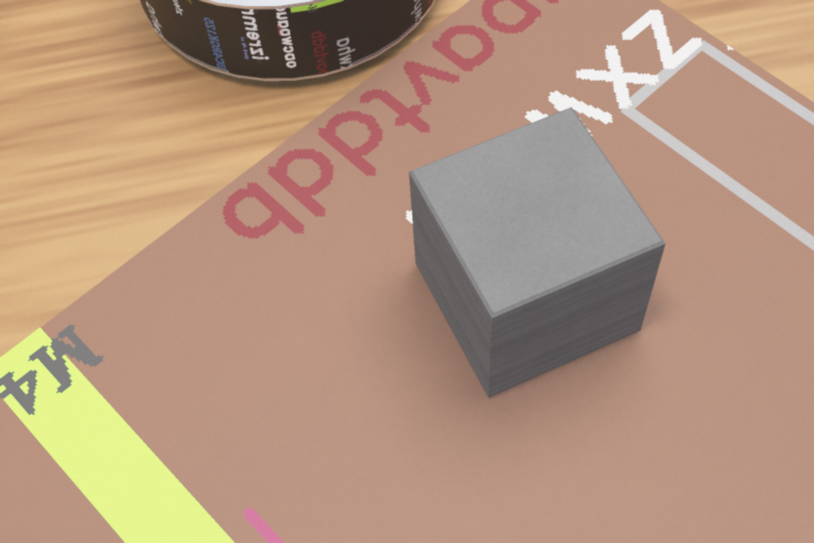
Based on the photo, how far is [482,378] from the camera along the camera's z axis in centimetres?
24.5

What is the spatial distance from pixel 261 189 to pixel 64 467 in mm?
80

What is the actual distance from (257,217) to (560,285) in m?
0.088

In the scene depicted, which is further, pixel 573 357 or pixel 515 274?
pixel 573 357

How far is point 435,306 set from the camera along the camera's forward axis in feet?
0.852

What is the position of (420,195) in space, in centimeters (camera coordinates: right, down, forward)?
(0.3, -1.5, 23.2)

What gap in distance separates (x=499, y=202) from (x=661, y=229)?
0.188ft

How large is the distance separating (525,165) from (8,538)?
0.433 feet

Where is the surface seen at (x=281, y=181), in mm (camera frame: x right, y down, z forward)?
(-31, -22, 279)

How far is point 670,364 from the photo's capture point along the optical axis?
0.250 meters

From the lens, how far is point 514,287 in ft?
0.715

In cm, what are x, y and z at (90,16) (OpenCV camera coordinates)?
(-8.6, -7.0, 31.1)

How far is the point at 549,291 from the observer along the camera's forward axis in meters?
0.218

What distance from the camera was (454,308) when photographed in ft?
0.798

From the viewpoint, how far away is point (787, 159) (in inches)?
10.88

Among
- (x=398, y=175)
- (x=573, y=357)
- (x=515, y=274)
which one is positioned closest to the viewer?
(x=515, y=274)

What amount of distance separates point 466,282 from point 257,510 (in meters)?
0.066

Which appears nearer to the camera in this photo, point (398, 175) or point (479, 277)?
point (479, 277)

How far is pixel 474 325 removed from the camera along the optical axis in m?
0.232

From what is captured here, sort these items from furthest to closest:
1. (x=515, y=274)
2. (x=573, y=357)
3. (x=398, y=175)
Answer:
(x=398, y=175) > (x=573, y=357) > (x=515, y=274)

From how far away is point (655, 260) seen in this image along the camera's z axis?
227mm

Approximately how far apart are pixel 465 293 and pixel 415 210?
0.024 m

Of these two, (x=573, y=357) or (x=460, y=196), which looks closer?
(x=460, y=196)
